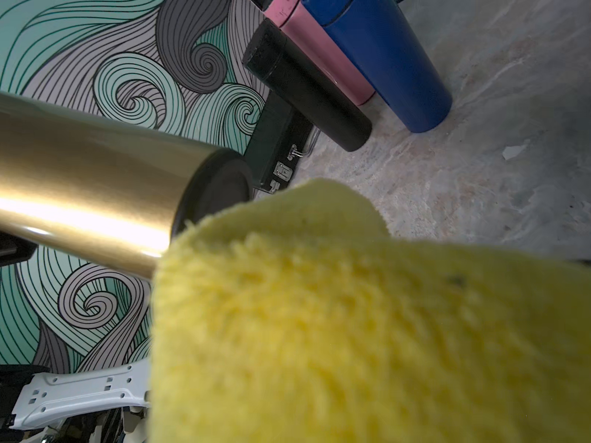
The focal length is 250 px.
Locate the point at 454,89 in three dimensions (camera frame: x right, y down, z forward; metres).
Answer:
(0.219, -0.170, 0.337)

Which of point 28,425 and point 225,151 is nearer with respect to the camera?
point 225,151

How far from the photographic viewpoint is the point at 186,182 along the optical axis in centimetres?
9.1

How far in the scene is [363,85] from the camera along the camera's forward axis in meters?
0.45

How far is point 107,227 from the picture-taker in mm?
97

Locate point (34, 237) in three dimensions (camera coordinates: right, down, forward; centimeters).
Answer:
(-11.5, 0.7, 11.2)

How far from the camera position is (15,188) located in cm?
10.5

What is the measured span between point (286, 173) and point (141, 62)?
1.357 feet

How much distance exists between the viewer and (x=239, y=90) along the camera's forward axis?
0.71 metres

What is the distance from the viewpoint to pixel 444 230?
0.29 m

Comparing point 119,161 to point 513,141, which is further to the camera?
point 513,141

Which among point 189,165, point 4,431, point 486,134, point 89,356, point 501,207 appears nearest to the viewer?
point 189,165

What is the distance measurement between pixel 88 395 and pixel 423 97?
603mm

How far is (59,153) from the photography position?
0.339 ft

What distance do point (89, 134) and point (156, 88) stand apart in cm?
61.7

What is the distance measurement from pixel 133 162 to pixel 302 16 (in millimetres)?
385

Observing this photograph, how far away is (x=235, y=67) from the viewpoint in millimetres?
692
